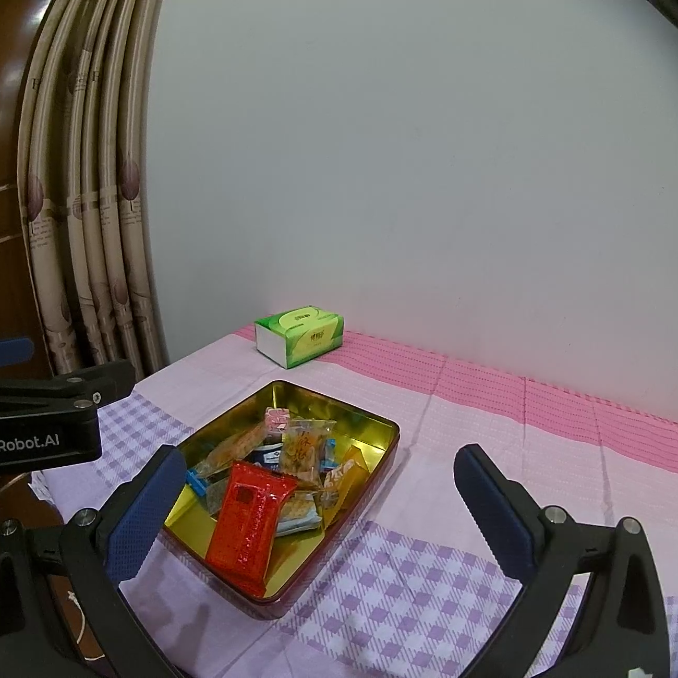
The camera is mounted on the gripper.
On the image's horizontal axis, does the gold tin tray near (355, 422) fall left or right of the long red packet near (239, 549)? right
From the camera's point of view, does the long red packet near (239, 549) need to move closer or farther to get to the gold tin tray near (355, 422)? farther
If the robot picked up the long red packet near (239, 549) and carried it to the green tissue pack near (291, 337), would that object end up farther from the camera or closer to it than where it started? farther
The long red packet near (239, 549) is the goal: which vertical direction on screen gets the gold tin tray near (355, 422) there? down
